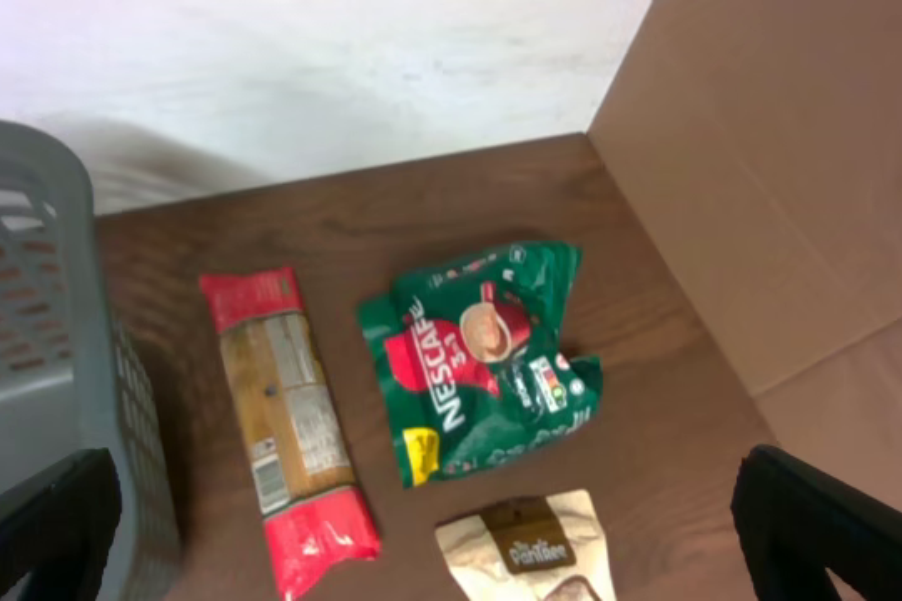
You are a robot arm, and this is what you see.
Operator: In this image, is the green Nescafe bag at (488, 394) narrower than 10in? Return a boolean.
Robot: true
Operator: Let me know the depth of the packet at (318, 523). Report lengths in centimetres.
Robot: 44.9
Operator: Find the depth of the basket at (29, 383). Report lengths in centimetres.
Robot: 48.7
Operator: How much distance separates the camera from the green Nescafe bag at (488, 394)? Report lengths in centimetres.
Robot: 47.0
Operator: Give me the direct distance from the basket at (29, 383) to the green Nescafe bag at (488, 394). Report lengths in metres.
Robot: 0.415
